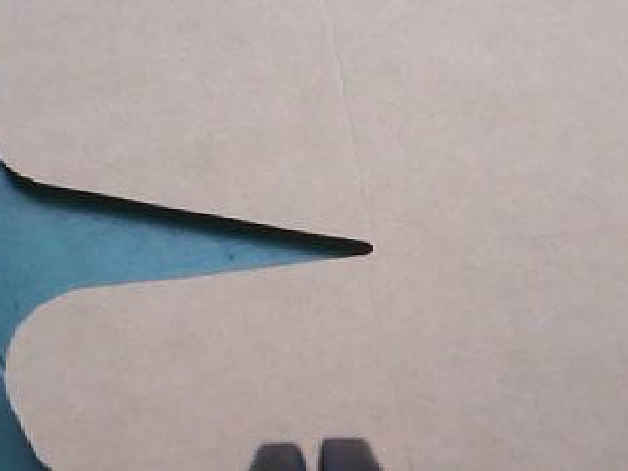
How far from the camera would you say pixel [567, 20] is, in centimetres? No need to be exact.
29 centimetres.
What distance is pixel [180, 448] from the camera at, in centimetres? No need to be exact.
22 centimetres.
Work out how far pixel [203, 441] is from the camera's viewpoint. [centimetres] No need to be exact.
22 centimetres.
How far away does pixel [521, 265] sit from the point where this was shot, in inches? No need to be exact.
10 inches.
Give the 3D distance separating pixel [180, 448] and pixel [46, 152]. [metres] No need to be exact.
0.09 metres.
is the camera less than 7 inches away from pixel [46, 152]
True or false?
False.
